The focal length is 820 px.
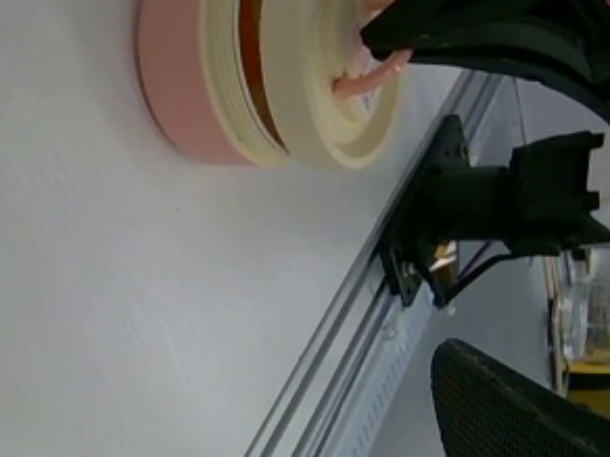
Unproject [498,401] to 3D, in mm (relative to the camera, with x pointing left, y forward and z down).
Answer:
(-27, 121, 25)

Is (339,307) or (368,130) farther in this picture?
(339,307)

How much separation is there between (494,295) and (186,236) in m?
0.565

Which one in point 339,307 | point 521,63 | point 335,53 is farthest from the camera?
point 339,307

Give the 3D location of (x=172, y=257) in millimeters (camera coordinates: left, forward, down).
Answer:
(68, 410, 15)

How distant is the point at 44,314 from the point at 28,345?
0.051 feet

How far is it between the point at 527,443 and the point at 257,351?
1.263 ft

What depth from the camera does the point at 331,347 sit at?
1.875 feet

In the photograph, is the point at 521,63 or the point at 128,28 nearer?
the point at 521,63

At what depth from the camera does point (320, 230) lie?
557mm

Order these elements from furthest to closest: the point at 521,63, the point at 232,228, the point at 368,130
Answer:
the point at 232,228
the point at 368,130
the point at 521,63

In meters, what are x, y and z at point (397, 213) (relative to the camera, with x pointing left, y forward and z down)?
(-0.072, 0.669, -0.011)

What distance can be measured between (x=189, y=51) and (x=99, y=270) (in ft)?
0.347

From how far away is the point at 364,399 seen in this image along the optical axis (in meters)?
0.620

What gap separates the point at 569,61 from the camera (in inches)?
12.50

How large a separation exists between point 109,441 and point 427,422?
1.411ft

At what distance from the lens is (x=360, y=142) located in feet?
1.329

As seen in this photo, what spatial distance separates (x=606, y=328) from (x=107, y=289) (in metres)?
1.039

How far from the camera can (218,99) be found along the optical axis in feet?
1.206

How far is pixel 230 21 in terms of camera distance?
13.99 inches

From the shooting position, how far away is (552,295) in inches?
45.48

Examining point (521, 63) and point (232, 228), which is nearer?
point (521, 63)

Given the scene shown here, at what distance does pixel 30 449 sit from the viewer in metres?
0.324
